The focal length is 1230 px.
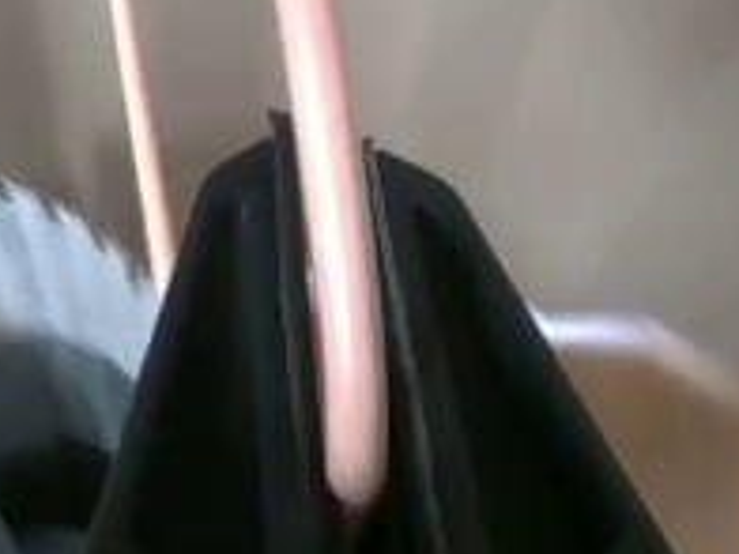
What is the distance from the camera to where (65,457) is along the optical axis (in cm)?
91.2

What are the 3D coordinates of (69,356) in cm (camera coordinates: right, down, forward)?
(-19.8, 5.2, 79.5)

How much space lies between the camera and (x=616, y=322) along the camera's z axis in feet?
4.011

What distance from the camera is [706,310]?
3.846ft

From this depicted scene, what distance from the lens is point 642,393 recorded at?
1.187 m

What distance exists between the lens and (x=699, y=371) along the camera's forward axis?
3.933 ft

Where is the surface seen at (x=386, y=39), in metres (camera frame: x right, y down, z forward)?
(0.010, -0.161, 0.834)

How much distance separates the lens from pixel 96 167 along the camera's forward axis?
976 mm

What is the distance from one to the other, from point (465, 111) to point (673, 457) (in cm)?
42.0

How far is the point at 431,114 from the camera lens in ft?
3.051

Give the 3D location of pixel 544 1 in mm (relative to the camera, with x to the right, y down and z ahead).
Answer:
(113, -182, 820)

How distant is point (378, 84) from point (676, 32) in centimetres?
20.8

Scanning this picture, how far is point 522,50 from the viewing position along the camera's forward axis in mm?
875

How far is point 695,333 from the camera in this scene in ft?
3.940
